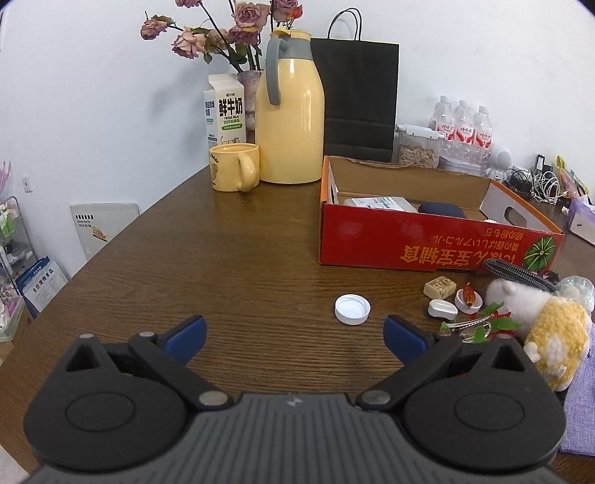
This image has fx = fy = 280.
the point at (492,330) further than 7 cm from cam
yes
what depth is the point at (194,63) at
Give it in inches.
25
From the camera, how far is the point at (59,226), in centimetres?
98
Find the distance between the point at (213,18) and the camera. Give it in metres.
0.56
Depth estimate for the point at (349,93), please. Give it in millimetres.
561
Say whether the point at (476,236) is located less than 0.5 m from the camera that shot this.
yes
